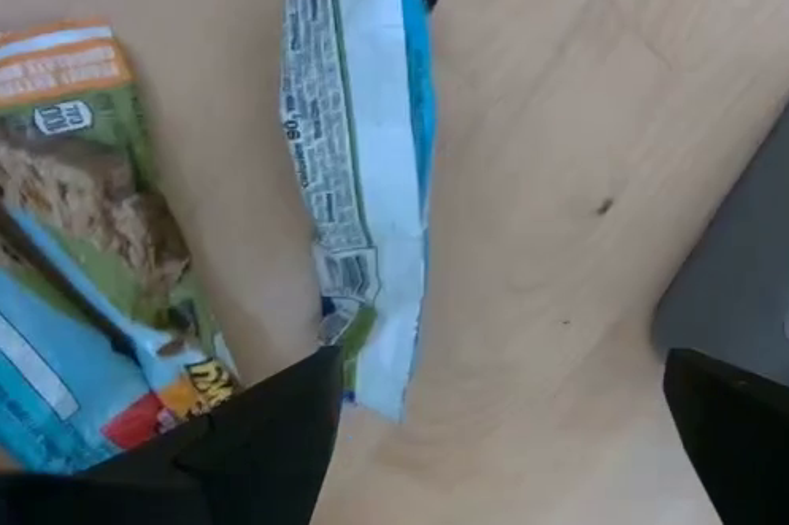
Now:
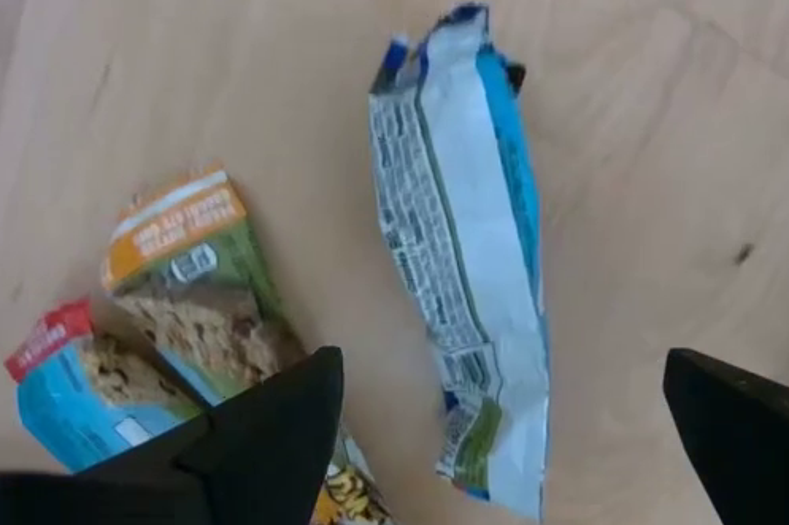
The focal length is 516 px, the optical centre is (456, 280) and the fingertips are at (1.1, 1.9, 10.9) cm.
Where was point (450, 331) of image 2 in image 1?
[336, 230]
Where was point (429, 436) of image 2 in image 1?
[301, 337]
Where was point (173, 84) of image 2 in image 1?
out of view
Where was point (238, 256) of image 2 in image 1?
[118, 120]
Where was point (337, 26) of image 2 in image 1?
out of view
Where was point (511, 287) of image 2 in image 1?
[400, 194]
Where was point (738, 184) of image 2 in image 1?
[608, 143]
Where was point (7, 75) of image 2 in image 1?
out of view
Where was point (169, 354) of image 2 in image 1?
[18, 212]
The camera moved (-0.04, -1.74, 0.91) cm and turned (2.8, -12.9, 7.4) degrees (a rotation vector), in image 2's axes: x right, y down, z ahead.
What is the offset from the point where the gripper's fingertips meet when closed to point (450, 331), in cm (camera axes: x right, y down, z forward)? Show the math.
In image 1: (336, 230)
Lens distortion: small
With the camera's turn undone = (336, 230) rotated by (-2.8, 12.9, -7.4) degrees = (451, 264)
Shift in y = 264 − 331 = -67 px
Pixels from centre = 264 − 280 = -16 px
Depth = (focal length × move down − pixels from centre × move ahead) / shift = (516 × (-1.74) − (-16) × 0.91) / (-67) = (-897.84 − (-14.56)) / (-67) = -883.28 / (-67) = 13.2 cm
Right of the camera = (x − centre x) × depth / focal length = (450 − 456) × 13.2 / 516 = -0.2 cm
Down from the camera = (y − centre y) × depth / focal length = (331 − 280) × 13.2 / 516 = 1.3 cm
From the fingertips = (right, down, depth) − fingertips = (-0.2, 1.3, 13.2) − (1.1, 1.9, 10.9) = (-1.3, -0.6, 2.3) cm
Would closing now pinch that exact spot? no
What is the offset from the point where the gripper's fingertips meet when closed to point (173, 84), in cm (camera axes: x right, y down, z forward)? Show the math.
In image 1: out of view, so can't triangulate
Estimated depth ≈ 13.1 cm
Right of the camera = (x − centre x) × depth / focal length = (173 − 456) × 13.1 / 516 = -7.2 cm
Down from the camera = (y − centre y) × depth / focal length = (84 − 280) × 13.1 / 516 = -5.0 cm
From the fingertips = (right, down, depth) − fingertips = (-7.2, -5.0, 13.1) − (1.1, 1.9, 10.9) = (-8.3, -6.9, 2.2) cm
Would closing now pinch that exact spot? no
